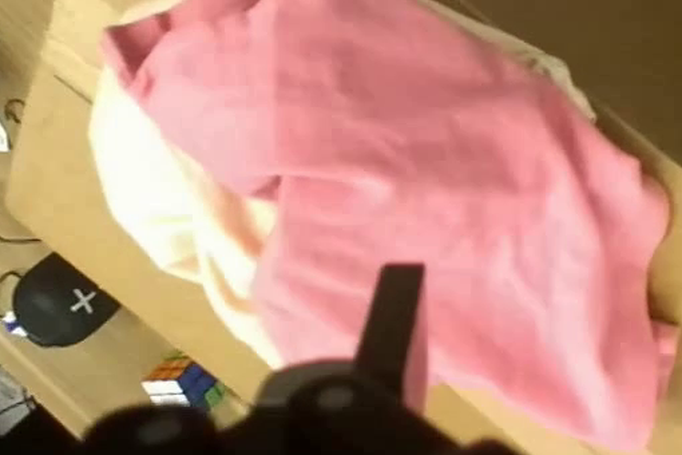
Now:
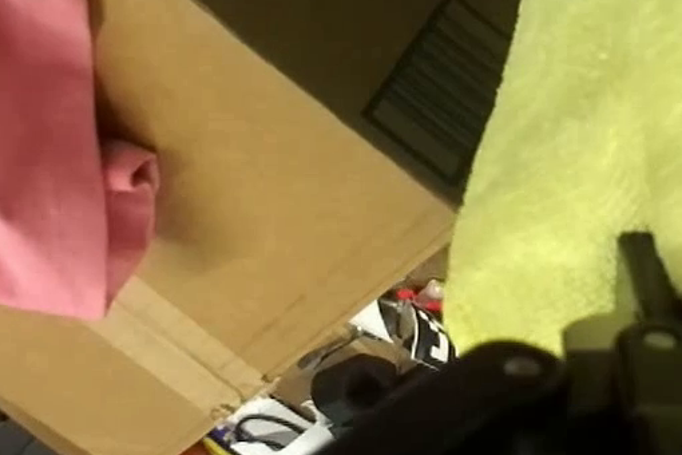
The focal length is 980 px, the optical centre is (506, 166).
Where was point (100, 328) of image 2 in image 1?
out of view
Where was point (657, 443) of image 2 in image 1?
on the gripper
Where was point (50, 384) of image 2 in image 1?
out of view
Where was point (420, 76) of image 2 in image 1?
out of view
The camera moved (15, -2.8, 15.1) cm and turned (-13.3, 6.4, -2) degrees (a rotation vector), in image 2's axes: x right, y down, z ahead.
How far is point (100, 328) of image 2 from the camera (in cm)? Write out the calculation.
Same point in image 1: out of view, so can't triangulate
Estimated depth: about 43.6 cm
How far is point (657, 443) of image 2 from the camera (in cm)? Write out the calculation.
Same point in image 1: it moves with the camera, so can't triangulate
Estimated depth: about 9.8 cm
